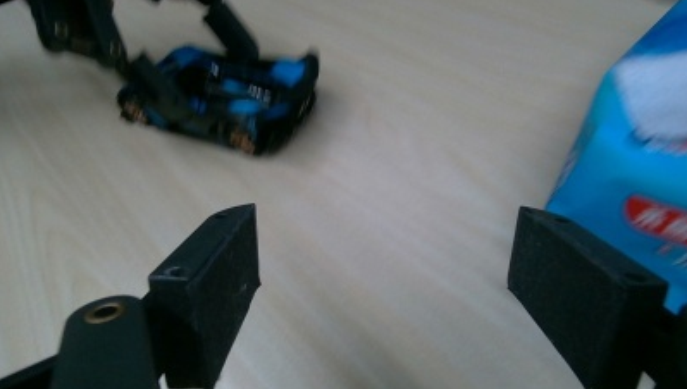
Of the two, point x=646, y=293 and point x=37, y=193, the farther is point x=37, y=193.
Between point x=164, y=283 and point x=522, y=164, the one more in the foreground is point x=164, y=283.
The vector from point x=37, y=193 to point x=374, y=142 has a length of 0.202 m.
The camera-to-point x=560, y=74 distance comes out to 0.238 m.
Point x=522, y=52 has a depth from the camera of 0.258 m.
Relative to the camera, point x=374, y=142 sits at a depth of 0.218 m.
